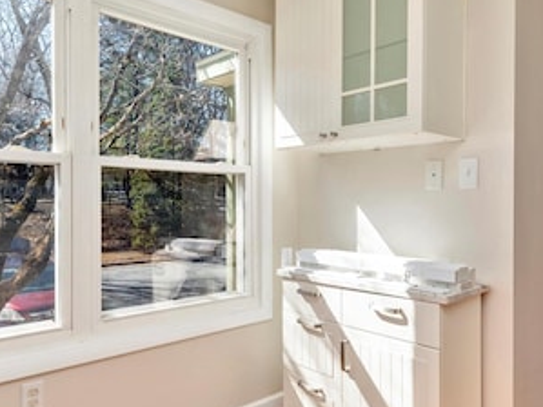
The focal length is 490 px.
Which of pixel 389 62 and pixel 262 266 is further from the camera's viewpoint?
pixel 262 266

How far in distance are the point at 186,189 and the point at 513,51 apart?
5.23 feet

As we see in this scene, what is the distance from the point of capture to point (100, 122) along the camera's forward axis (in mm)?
2189

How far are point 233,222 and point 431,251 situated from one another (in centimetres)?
108

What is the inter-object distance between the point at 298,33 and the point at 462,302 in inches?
56.7

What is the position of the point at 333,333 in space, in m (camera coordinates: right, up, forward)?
(0.27, -0.56, 2.11)

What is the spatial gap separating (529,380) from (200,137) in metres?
1.89

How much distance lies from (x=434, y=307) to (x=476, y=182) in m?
0.58

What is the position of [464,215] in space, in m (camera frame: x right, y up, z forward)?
(0.82, -0.05, 2.02)

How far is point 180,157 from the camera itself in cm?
248

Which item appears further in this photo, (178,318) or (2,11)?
(178,318)

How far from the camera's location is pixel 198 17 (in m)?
2.45

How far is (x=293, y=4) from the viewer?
241 cm

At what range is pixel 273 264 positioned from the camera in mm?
2735

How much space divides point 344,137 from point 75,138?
1.12m

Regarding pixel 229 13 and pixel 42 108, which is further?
pixel 229 13

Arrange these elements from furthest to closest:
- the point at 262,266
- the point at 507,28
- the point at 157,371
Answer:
the point at 262,266 > the point at 157,371 > the point at 507,28

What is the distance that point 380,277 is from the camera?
6.80ft

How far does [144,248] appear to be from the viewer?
2.35 meters

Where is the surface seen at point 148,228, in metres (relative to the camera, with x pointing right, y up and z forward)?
(-0.57, -0.12, 2.36)

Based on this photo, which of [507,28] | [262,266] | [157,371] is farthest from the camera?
[262,266]

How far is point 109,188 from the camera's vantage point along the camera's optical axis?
2.23m

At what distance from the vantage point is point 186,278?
2518 millimetres
